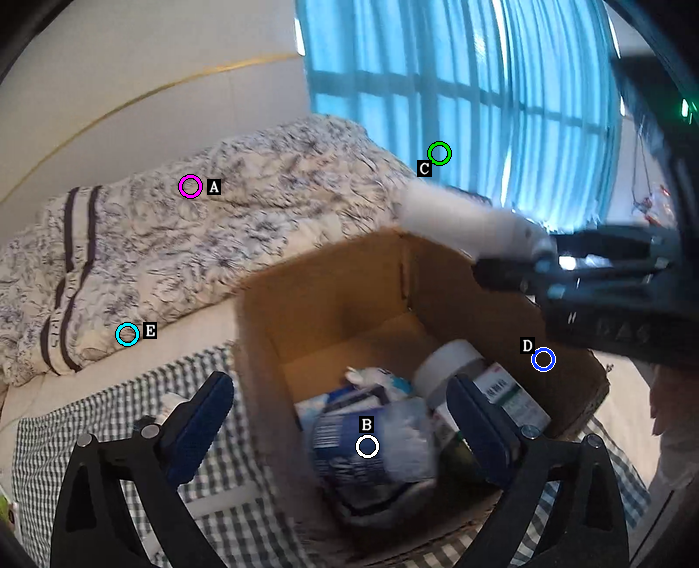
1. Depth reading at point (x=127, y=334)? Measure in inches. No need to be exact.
16 inches
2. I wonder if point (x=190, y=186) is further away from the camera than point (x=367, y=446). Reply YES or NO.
YES
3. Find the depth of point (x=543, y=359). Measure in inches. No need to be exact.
7 inches
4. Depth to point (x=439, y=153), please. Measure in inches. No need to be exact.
58 inches
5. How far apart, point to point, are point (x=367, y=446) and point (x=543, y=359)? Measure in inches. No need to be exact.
7 inches
